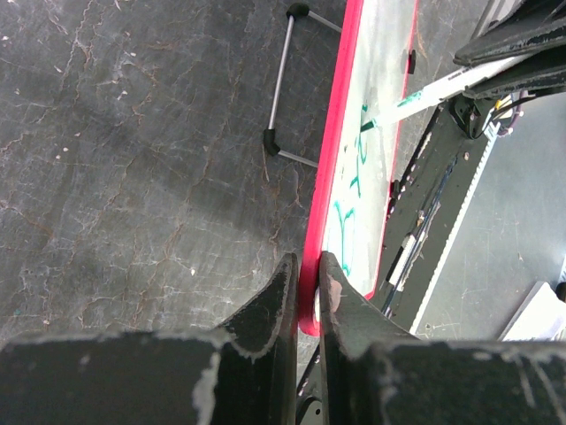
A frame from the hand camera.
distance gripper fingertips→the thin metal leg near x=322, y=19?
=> about 13.3 in
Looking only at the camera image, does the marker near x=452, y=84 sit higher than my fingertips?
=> yes
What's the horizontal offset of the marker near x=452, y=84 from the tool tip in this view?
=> right by 2.6 in
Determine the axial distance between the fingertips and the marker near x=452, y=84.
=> about 3.0 in
